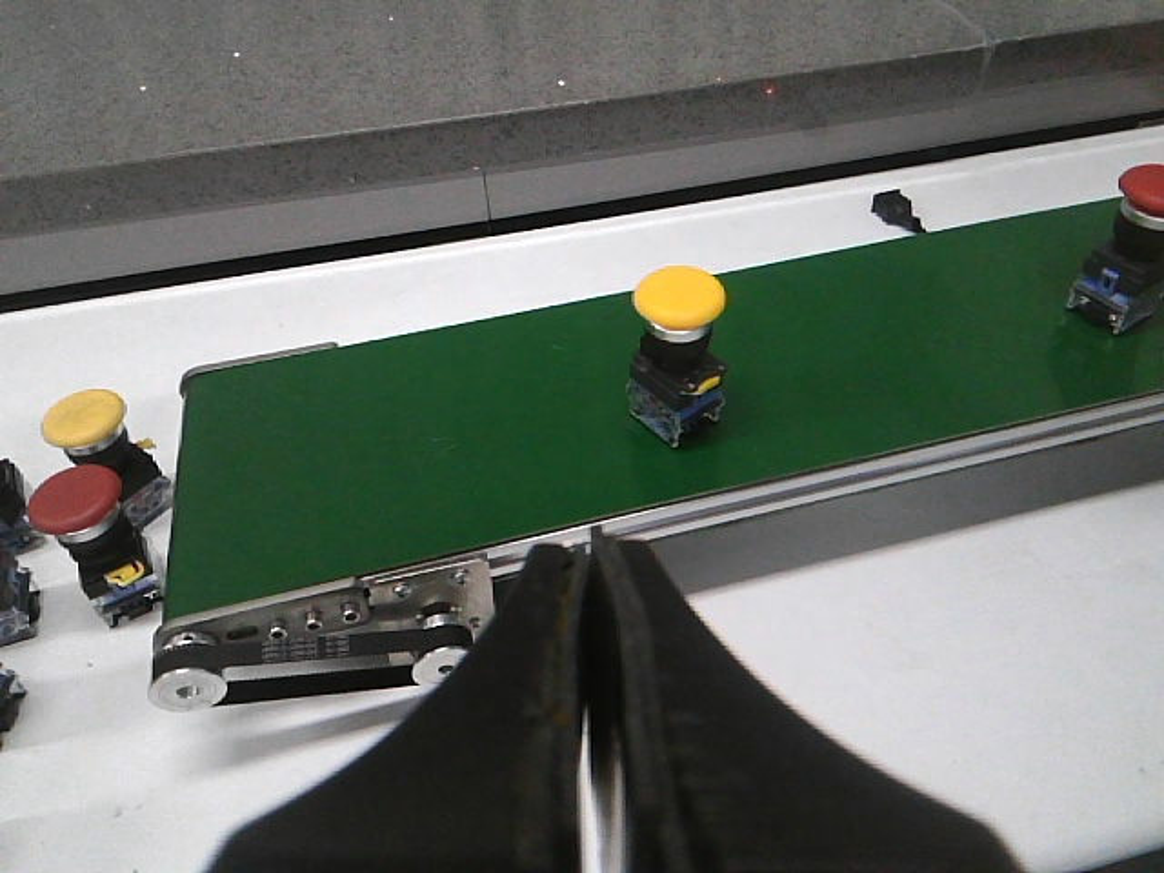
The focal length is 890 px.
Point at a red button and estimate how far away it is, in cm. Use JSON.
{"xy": [75, 499], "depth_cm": 39.4}
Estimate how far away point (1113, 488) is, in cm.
46.3
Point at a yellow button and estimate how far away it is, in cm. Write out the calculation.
Location: (677, 299)
Endpoints: (633, 298), (724, 298)
Apparent size = 724 - 633 = 91 px
Physical size: about 3.7 cm
Distance = focal length * physical size / apparent size = 890 * 3.7 / 91 = 36.2 cm
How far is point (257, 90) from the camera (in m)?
0.63
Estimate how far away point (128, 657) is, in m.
0.42
